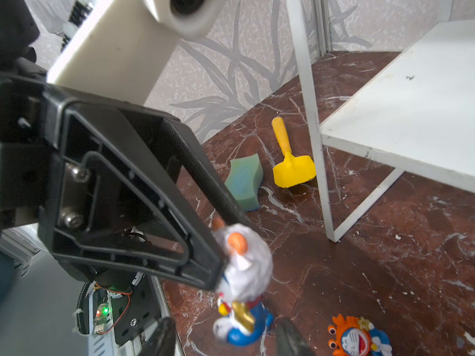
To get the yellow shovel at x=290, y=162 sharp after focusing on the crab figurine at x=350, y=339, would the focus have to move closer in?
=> No.
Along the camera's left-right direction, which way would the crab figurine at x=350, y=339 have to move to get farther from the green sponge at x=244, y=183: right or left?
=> Right.
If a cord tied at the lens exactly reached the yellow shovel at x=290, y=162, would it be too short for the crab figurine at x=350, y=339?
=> No.
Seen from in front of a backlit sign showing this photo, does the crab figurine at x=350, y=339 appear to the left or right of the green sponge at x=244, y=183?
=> Right.
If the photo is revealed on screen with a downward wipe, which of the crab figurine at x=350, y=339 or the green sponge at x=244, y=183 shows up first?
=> The green sponge.
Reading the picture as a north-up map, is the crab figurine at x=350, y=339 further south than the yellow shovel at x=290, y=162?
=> Yes.
